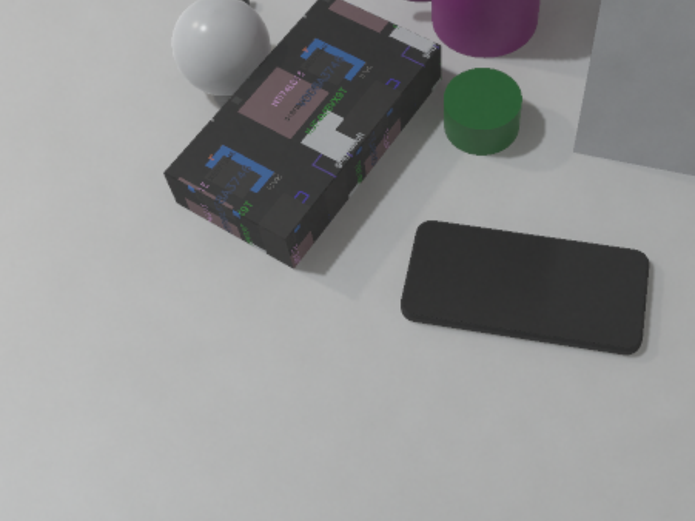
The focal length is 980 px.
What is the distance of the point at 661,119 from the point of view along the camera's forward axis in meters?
0.597

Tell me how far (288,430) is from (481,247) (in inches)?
6.50

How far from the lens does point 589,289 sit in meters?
0.591

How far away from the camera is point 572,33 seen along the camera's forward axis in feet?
2.305

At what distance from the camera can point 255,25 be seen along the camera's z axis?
2.165ft

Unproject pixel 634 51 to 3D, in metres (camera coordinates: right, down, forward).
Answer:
(0.164, -0.120, 0.555)

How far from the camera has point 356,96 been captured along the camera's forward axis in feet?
2.115

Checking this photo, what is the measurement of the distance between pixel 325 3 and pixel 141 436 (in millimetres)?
320

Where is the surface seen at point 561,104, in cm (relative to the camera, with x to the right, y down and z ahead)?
(14.8, -10.8, 67.2)

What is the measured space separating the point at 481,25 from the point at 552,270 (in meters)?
0.184

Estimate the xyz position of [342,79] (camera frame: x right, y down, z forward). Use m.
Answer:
(-0.003, -0.120, 0.653)

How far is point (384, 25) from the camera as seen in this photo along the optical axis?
67.3 cm

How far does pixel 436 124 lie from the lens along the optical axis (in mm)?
673

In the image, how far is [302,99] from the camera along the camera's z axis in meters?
0.647

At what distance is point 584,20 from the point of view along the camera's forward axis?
0.707m
